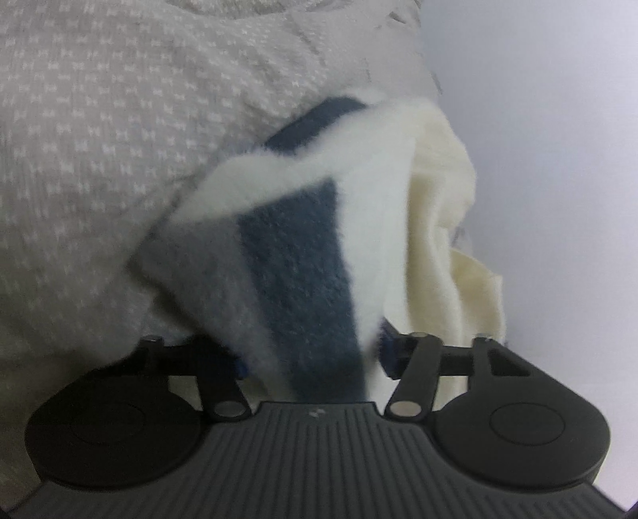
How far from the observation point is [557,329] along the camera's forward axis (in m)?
1.06

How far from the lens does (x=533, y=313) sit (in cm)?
111.7

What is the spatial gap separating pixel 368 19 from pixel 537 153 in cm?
108.4

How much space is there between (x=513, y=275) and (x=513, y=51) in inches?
39.15

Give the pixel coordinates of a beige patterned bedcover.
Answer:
[99, 139]

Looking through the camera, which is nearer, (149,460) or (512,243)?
(149,460)

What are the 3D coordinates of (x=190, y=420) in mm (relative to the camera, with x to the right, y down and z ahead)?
(-29, 35, 55)

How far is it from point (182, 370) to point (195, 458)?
39 mm

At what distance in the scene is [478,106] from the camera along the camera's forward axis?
3.316ft

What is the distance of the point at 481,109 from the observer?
1008 millimetres

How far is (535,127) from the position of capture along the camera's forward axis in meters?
0.91

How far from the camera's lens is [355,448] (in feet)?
0.17

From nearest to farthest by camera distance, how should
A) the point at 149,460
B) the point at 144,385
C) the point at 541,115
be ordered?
1. the point at 149,460
2. the point at 144,385
3. the point at 541,115

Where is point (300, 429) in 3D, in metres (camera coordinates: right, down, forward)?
(-0.004, 0.037, 0.058)

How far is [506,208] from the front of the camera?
1079 mm

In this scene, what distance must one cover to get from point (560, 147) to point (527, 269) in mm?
553

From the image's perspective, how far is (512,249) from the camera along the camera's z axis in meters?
1.11

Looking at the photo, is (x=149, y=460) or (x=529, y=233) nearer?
(x=149, y=460)
